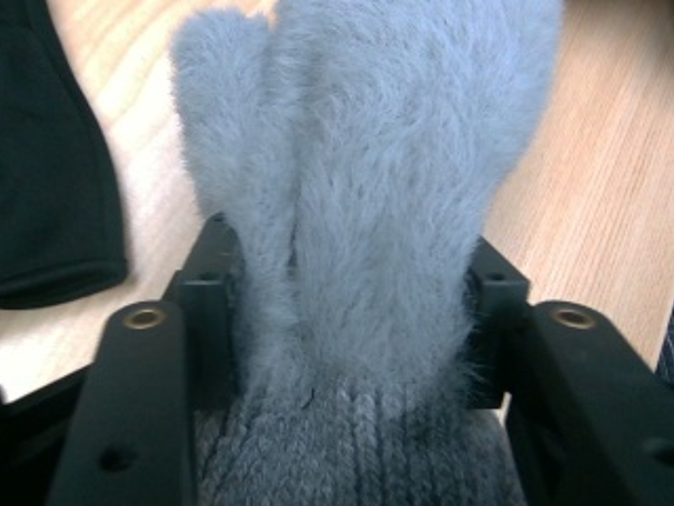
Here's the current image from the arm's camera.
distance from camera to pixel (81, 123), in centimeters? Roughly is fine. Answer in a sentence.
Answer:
The camera sees pixel (81, 123) at a depth of 16 centimeters.
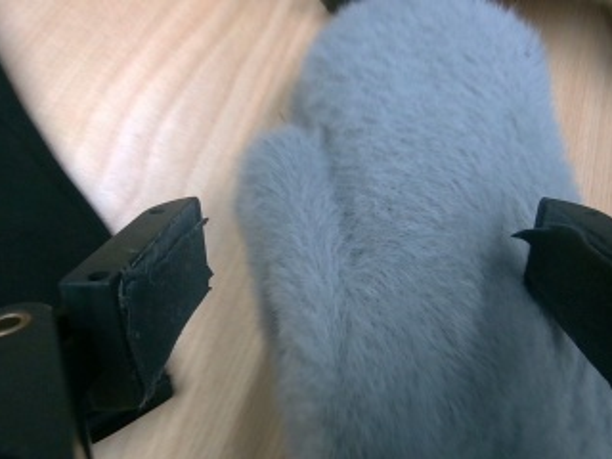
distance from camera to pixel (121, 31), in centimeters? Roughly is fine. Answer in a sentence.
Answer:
The camera sees pixel (121, 31) at a depth of 19 centimeters.
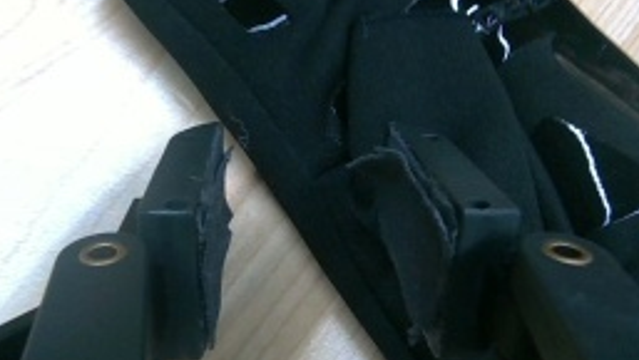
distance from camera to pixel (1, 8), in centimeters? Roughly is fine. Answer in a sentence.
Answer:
The camera sees pixel (1, 8) at a depth of 12 centimeters.
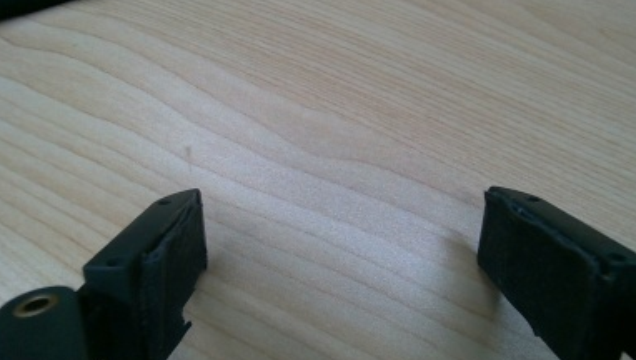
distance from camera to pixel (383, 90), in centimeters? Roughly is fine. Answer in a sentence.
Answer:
The camera sees pixel (383, 90) at a depth of 14 centimeters.
